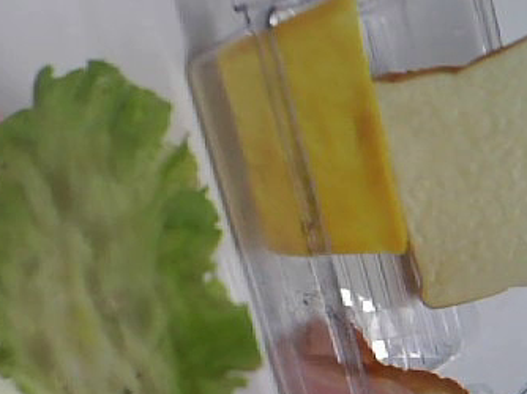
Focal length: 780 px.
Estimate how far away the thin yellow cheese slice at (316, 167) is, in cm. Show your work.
True size ≈ 7.7 cm
Edge pixels: (284, 21), (336, 253)
Size in the image = √((336 − 284)² + (253 − 21)²) = 238 px
Depth = focal length × true size / size in the image = 780 × 7.7 / 238 = 25.2 cm
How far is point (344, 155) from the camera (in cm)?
24.5
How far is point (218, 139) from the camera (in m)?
0.298
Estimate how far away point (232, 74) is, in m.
0.279
